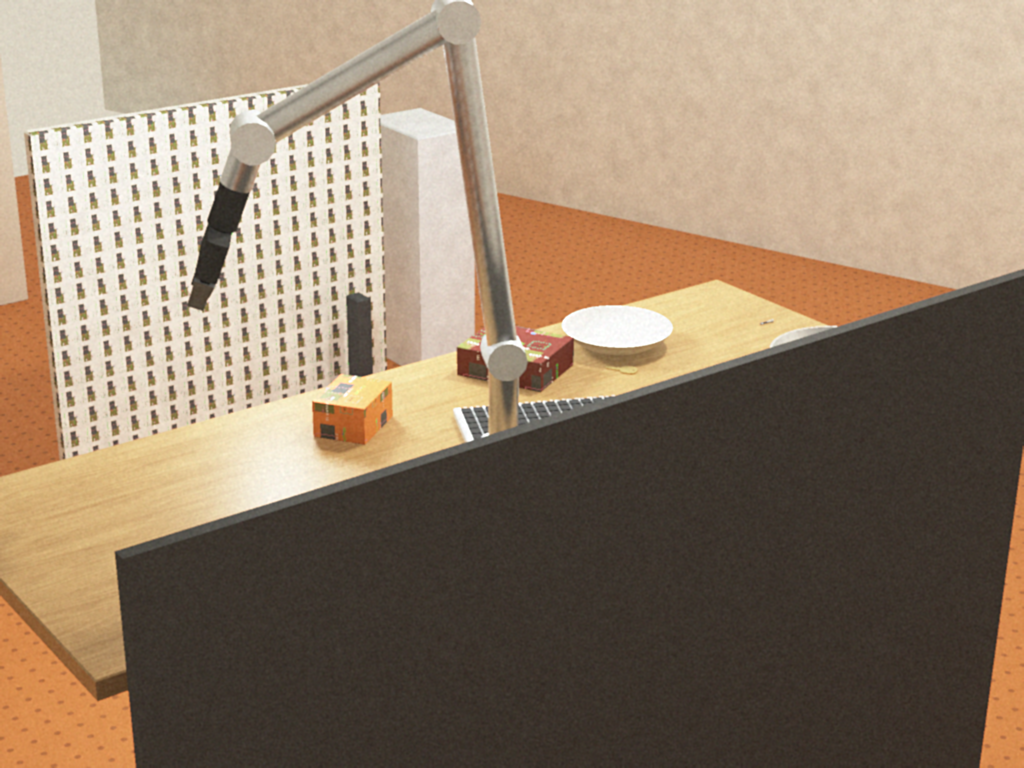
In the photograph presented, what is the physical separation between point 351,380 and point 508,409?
11.96 inches

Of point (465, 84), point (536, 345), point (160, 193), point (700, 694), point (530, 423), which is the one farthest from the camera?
point (160, 193)

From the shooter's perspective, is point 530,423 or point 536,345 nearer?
point 530,423

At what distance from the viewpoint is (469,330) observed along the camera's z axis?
5189 millimetres

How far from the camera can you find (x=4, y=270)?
5631 mm

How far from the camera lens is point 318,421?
2.63m

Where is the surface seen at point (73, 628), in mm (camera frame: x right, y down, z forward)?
(-537, 299, 2140)

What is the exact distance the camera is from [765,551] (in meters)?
2.48

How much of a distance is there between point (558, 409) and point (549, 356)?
13.5 centimetres

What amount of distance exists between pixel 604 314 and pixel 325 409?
634 mm

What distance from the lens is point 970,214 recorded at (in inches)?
225.90

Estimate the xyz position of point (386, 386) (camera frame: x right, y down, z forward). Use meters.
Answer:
(-0.192, 0.004, 2.669)

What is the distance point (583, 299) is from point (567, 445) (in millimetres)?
3595

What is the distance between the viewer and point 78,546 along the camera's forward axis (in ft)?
7.64

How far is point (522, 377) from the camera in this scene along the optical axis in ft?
9.19

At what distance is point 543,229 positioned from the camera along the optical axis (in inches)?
251.98

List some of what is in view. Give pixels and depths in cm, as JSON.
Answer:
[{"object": "box", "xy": [352, 409], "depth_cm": 260.0}]

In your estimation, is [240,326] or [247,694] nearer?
[247,694]
